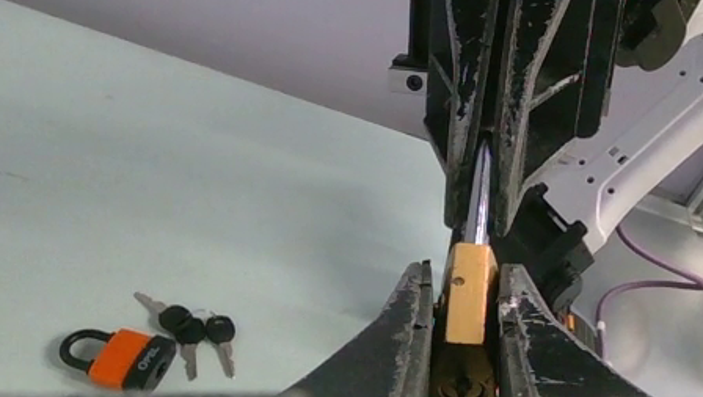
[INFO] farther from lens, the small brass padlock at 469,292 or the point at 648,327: point at 648,327
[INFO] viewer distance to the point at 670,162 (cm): 49.3
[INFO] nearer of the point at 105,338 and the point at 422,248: point at 105,338
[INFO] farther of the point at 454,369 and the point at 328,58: point at 328,58
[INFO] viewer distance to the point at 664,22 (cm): 30.3
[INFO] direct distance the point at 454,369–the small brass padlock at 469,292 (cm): 1.5
